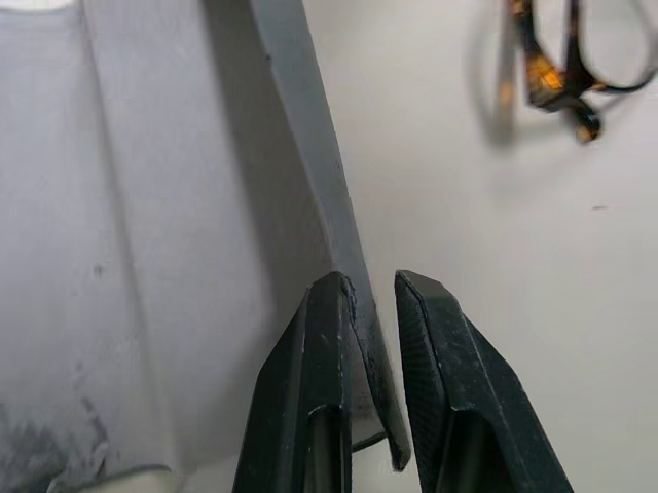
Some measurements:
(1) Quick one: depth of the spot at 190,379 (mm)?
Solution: 108 millimeters
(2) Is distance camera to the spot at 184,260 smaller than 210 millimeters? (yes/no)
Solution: yes
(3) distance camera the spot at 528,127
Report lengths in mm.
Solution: 123 millimeters
